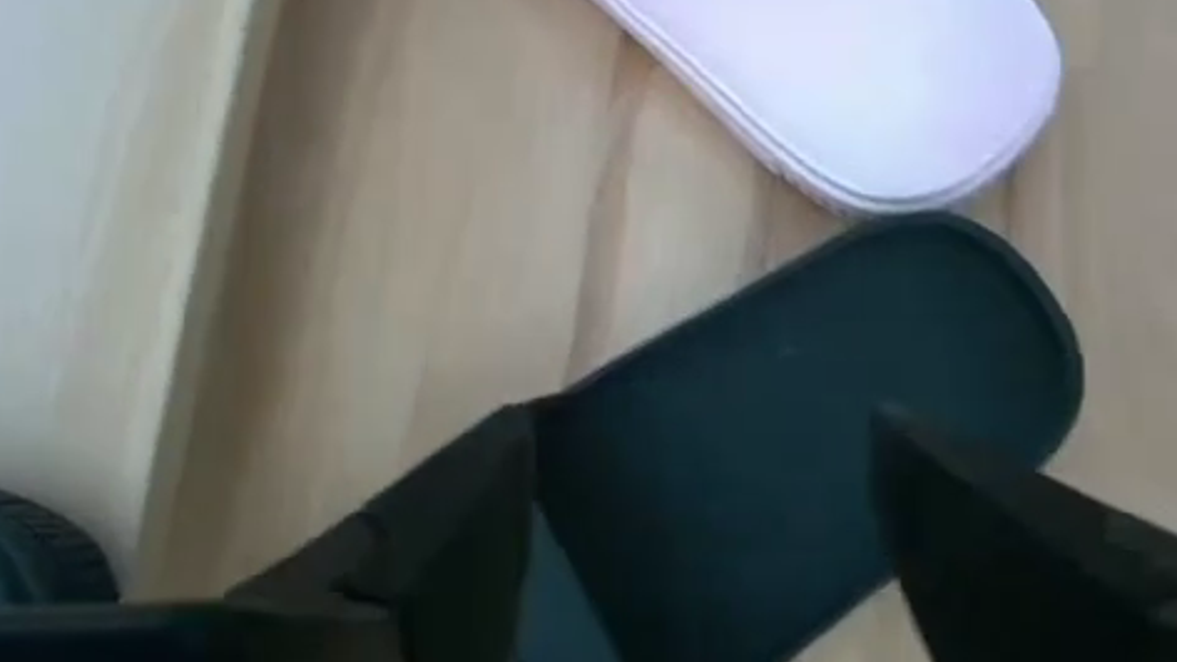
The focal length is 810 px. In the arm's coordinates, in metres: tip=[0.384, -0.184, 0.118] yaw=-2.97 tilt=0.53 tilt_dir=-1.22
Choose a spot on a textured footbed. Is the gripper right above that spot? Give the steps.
Textured footbed: at (707, 441)
Where the gripper would land: (711, 431)
Offset right in the image ≈ -0.001 m
Offset up in the image ≈ -0.002 m
Image right, in the arm's axes = (cos(yaw), sin(yaw)) = (cos(-2.97), sin(-2.97)) = (-0.985, -0.171)
Image up, in the arm's axes = (-sin(yaw), cos(yaw)) = (0.171, -0.985)
Move = offset right × image right + offset up × image up = -0.001 × (-0.985, -0.171) + (-0.002) × (0.171, -0.985) = (0.001, 0.002) m
Target = tip + move = (0.384, -0.184) + (0.001, 0.002) = (0.385, -0.182) m
Distance to move = √(0.001² + 0.002²) = 0.002 m
Lined up (within 0.02 m)? 0.002 < 0.02, so yes
